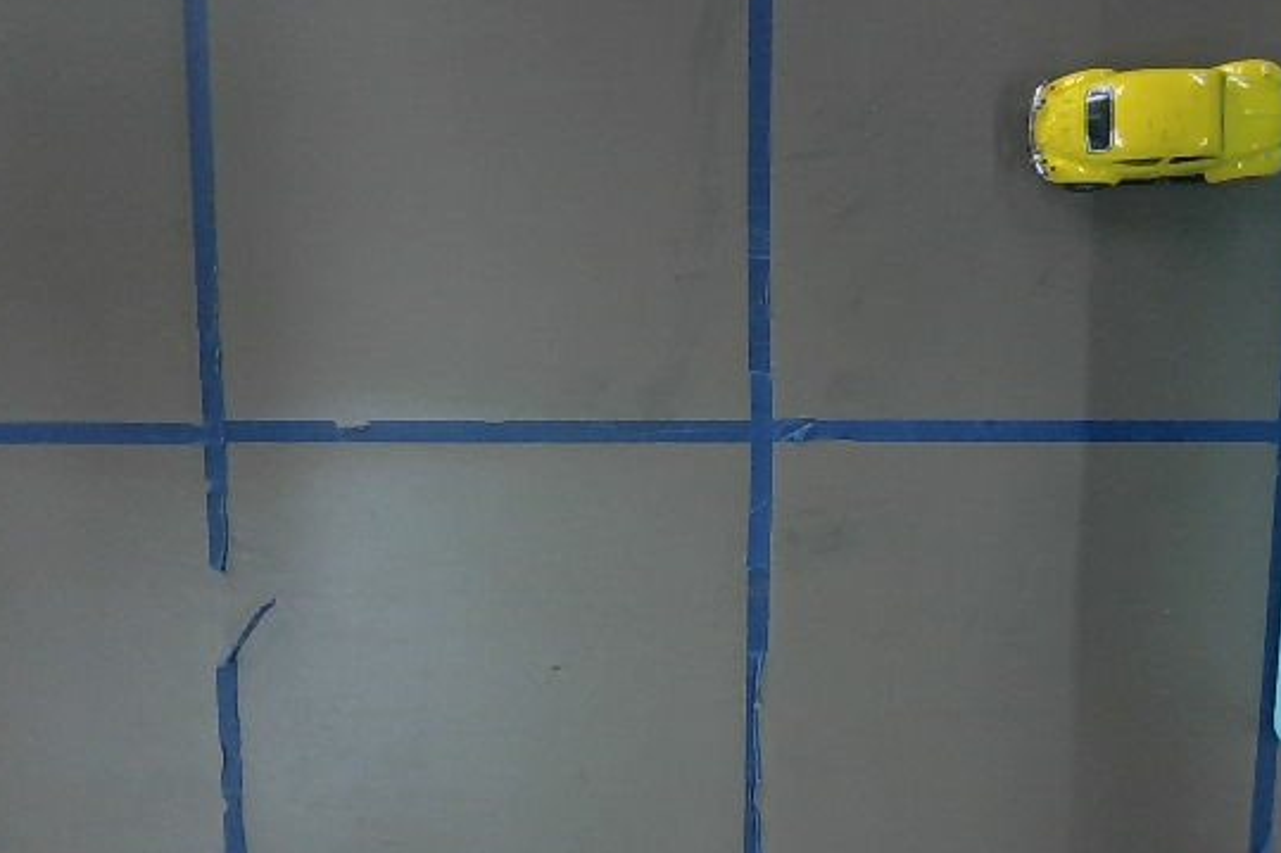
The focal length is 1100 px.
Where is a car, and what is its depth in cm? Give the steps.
Pixel: (1108, 127)
Edges: (1158, 70), (1164, 179)
Size in the image = sqrt((1164 - 1158)^2 + (179 - 70)^2) = 109 px
Real size: about 4.4 cm
Distance from the camera = focal length * real size / size in the image = 1100 * 4.4 / 109 = 44.4 cm
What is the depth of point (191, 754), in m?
0.513
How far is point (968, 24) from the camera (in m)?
0.474
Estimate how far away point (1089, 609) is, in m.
0.506
